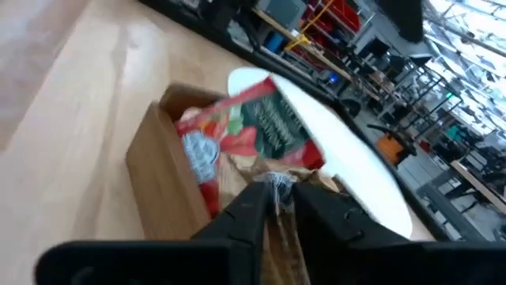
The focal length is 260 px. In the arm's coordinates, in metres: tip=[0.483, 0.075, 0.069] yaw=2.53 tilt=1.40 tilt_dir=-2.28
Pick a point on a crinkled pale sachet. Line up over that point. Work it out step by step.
Crinkled pale sachet: pixel (275, 184)
Where the gripper would land: (279, 186)
Gap right in the picture ≈ -0.007 m
Gap up in the picture ≈ -0.009 m
Picture right, in the arm's axes = (cos(yaw), sin(yaw)) = (cos(2.53), sin(2.53)) = (-0.819, 0.574)
Picture up, in the arm's axes = (-sin(yaw), cos(yaw)) = (-0.574, -0.819)
Move = gap right × picture right + gap up × picture up = -0.007 × (-0.819, 0.574) + (-0.009) × (-0.574, -0.819) = (0.011, 0.003) m
Goal = tip + move = (0.483, 0.075) + (0.011, 0.003) = (0.494, 0.078) m
Length of the move = √(0.011² + 0.003²) = 0.011 m
Already lined up (within 0.02 m)? 0.011 < 0.02, so yes
